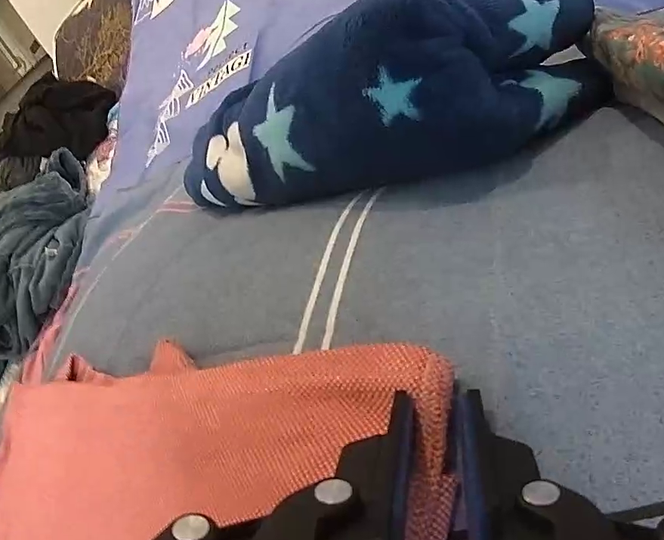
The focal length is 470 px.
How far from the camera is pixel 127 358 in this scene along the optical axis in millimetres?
263

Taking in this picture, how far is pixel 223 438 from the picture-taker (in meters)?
0.157

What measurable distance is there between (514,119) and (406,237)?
0.252ft

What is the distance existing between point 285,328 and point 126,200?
52.6cm

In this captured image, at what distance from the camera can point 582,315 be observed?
0.126 meters

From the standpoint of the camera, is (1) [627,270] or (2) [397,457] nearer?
(2) [397,457]

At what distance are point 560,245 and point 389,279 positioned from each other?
6.8cm

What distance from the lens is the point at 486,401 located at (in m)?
0.126

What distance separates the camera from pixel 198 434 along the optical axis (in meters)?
0.166

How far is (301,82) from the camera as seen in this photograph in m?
0.234

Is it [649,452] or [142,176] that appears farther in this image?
[142,176]

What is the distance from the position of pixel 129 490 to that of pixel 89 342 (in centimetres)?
18.2

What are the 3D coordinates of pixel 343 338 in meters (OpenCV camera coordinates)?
(0.004, 0.026, 0.174)

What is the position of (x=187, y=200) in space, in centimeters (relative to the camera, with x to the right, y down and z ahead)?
(-15.3, -7.2, 46.9)

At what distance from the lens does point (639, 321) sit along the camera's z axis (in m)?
0.113

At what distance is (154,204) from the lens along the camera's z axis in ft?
1.872

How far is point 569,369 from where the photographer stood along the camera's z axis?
0.118m

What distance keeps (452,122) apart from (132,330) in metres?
0.230

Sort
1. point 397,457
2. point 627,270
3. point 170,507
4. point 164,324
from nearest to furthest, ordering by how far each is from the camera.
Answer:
1. point 397,457
2. point 627,270
3. point 170,507
4. point 164,324

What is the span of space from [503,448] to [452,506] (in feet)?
0.116

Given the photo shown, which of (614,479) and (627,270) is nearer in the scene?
(614,479)

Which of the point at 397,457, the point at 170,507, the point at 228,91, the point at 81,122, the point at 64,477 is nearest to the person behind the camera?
the point at 397,457

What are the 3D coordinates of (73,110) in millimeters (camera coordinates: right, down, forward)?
(-665, -388, 982)
